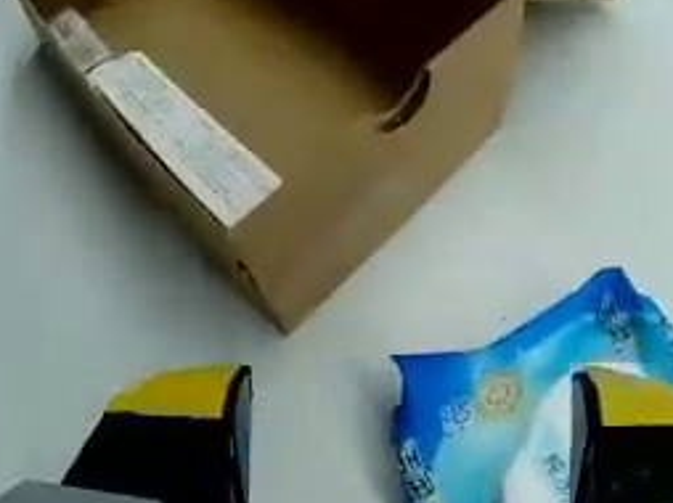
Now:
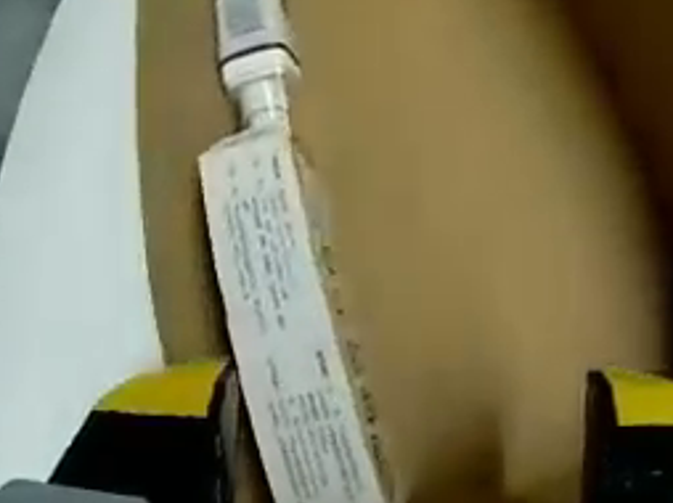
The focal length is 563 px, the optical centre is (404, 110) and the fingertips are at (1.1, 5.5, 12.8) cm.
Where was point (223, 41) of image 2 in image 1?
[79, 65]
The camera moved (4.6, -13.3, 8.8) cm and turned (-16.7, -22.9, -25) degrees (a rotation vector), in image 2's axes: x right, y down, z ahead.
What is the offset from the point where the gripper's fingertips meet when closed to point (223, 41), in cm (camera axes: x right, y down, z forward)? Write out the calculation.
Same point in image 1: (79, 65)
Lens distortion: too large to triangulate
Depth ≈ 21.1 cm
Right of the camera ≈ -7.1 cm
Down from the camera ≈ -2.7 cm
Offset = (right, down, depth) − fingertips = (-7.1, -2.7, 21.1) − (1.1, 5.5, 12.8) = (-8.2, -8.2, 8.3) cm
Between the fingers? no
